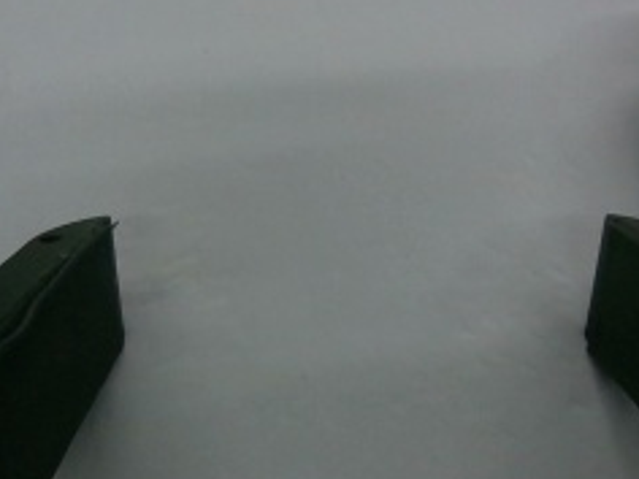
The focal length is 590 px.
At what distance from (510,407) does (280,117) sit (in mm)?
71

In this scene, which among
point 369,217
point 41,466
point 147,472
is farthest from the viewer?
point 369,217

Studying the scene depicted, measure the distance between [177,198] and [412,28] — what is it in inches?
2.78

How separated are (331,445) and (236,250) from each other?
3.8 cm

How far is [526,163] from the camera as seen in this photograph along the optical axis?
119mm

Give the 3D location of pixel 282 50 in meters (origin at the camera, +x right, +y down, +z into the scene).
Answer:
(-0.008, -0.043, 0.132)

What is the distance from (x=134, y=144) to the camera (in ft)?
0.394

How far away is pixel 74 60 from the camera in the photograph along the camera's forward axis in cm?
12.9

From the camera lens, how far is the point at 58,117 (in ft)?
0.403

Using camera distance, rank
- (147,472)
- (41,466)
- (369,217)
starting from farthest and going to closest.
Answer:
1. (369,217)
2. (147,472)
3. (41,466)

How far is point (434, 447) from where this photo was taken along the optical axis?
96 mm

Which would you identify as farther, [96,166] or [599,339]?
[96,166]

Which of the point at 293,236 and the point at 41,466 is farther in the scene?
the point at 293,236

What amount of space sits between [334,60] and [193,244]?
56 mm

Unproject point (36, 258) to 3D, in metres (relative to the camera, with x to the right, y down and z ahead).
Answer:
(-0.037, 0.002, 0.076)

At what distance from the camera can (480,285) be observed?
0.108 m

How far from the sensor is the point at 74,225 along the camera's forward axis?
0.085 m

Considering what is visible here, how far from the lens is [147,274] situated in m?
0.095

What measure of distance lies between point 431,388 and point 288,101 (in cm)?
6.5

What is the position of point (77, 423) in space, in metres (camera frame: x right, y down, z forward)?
(-0.031, 0.024, 0.077)

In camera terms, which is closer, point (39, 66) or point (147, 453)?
point (147, 453)

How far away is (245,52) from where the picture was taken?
0.131 m

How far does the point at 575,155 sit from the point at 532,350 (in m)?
0.043
